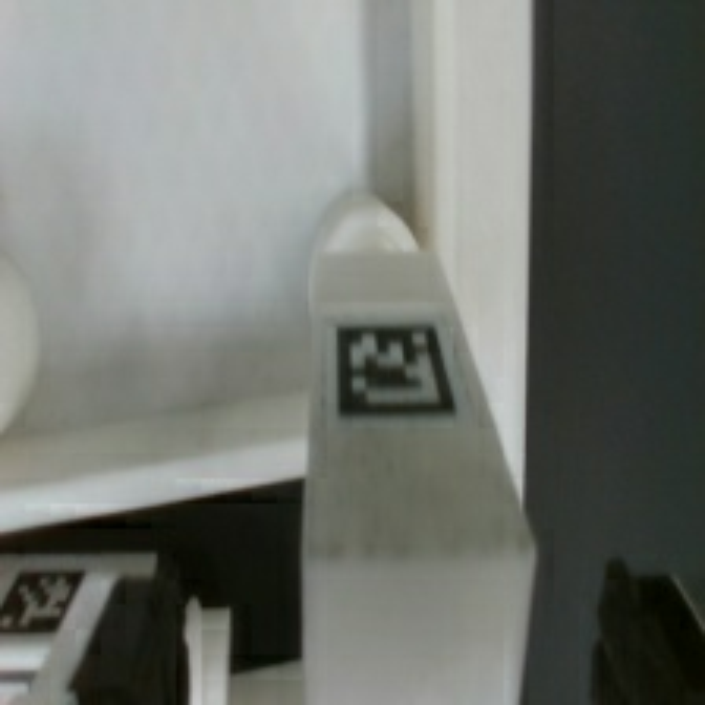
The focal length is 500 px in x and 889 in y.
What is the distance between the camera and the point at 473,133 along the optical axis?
0.444ft

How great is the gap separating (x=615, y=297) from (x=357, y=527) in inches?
5.94

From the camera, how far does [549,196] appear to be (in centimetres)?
17.2

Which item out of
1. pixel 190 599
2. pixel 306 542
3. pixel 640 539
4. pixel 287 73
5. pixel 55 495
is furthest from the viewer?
pixel 640 539

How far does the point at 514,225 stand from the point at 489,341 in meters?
0.020

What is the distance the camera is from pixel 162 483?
0.440 feet

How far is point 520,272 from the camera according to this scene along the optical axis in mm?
143

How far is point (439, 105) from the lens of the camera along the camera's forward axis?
0.435ft

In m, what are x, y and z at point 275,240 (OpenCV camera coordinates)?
(-0.026, -0.019, 0.158)

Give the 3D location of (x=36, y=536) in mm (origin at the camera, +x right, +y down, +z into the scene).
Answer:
(-103, 34, 160)

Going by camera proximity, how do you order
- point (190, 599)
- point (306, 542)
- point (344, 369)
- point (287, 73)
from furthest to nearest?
point (190, 599)
point (287, 73)
point (344, 369)
point (306, 542)

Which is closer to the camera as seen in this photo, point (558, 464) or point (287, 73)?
point (287, 73)

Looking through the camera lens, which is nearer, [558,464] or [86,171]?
[86,171]

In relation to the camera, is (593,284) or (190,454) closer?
(190,454)

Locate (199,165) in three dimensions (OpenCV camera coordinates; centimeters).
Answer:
(-4.8, -3.1, 15.2)

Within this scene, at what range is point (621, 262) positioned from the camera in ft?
0.591

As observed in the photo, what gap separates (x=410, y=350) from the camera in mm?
92

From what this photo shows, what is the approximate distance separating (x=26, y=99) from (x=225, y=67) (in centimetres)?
5.6

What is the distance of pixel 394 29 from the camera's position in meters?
0.154

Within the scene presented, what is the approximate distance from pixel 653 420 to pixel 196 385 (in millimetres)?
169

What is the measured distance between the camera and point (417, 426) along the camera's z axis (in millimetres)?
79

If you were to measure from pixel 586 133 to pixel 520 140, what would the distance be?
0.049m
